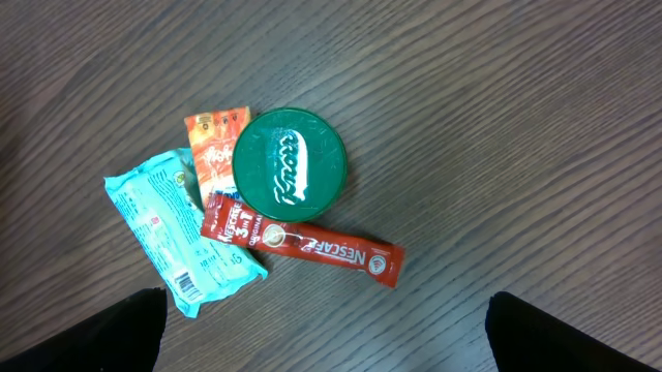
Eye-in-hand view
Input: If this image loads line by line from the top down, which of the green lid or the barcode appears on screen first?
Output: the green lid
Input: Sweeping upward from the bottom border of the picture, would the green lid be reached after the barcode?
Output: yes
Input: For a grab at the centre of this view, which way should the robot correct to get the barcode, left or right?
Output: left
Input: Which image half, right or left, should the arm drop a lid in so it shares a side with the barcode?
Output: left
